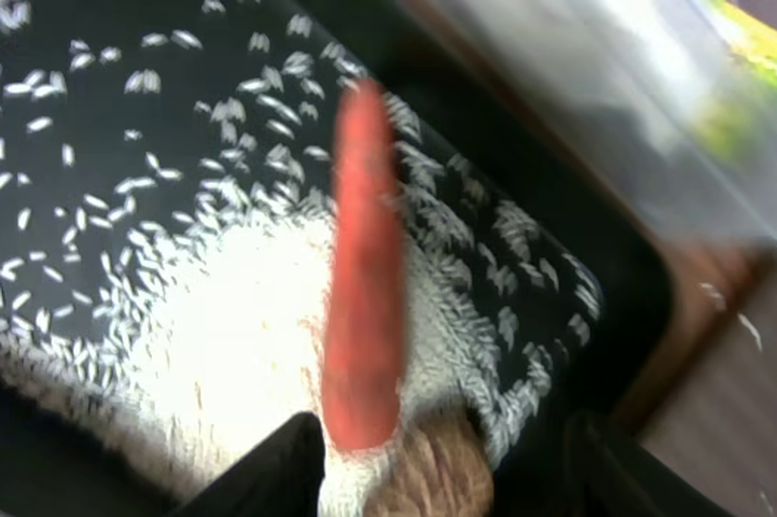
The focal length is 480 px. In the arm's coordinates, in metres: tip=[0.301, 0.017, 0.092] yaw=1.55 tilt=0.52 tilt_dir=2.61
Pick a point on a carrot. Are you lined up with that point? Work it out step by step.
Carrot: pixel (361, 367)
Going straight down, the gripper lands at: (385, 362)
Offset right in the picture ≈ -0.008 m
Offset up in the picture ≈ -0.001 m
Picture right, in the arm's axes = (cos(yaw), sin(yaw)) = (cos(1.55), sin(1.55)) = (0.021, 1.000)
Picture up, in the arm's axes = (-sin(yaw), cos(yaw)) = (-1.000, 0.021)
Move = offset right × picture right + offset up × picture up = -0.008 × (0.021, 1.000) + (-0.001) × (-1.000, 0.021) = (0.001, -0.008) m
Goal = tip + move = (0.301, 0.017) + (0.001, -0.008) = (0.302, 0.009) m
Length of the move = √(0.001² + (-0.008)²) = 0.008 m
Lined up (within 0.02 m)? 0.008 < 0.02, so yes
